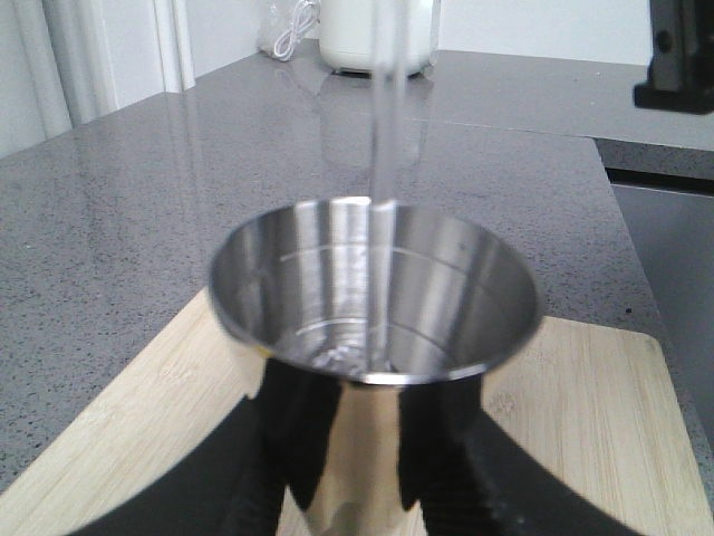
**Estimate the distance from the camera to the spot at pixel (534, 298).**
Estimated at 7.5 cm.

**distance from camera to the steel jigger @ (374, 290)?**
It's about 10.0 cm away.

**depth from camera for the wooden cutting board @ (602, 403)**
Somewhere near 27.9 cm.

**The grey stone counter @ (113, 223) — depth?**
I'd estimate 46.6 cm.

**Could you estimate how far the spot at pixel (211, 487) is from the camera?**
Looks like 7.0 cm.

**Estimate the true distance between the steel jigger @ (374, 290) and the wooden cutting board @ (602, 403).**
Straight line: 22.8 cm.

